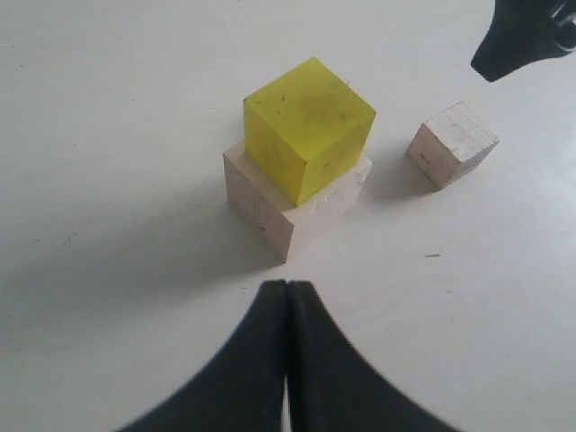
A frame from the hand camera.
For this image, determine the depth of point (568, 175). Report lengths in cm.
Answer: 43.1
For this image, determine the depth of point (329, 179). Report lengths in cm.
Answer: 30.5
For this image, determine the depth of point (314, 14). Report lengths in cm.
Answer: 51.1
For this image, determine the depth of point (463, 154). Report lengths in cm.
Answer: 37.1
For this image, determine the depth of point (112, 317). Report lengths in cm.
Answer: 33.8
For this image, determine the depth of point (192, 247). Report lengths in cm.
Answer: 36.9
